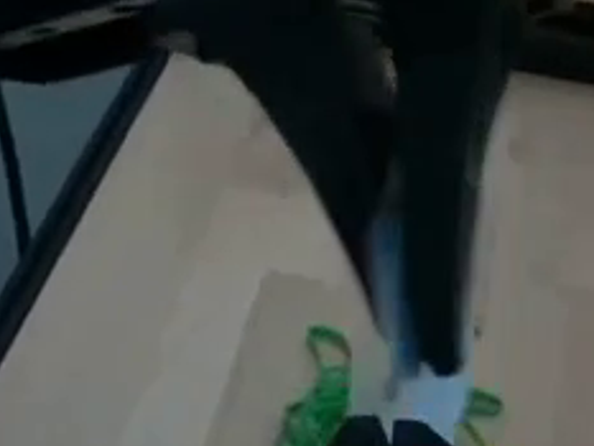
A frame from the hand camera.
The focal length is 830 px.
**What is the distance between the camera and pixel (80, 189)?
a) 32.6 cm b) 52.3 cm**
b) 52.3 cm

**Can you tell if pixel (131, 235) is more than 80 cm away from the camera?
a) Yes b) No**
b) No

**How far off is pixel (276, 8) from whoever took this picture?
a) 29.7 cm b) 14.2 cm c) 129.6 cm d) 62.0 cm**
b) 14.2 cm

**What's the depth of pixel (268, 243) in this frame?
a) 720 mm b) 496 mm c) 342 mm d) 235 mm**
b) 496 mm

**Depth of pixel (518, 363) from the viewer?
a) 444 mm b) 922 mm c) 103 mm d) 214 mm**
a) 444 mm

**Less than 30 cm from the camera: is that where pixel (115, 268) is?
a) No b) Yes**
a) No

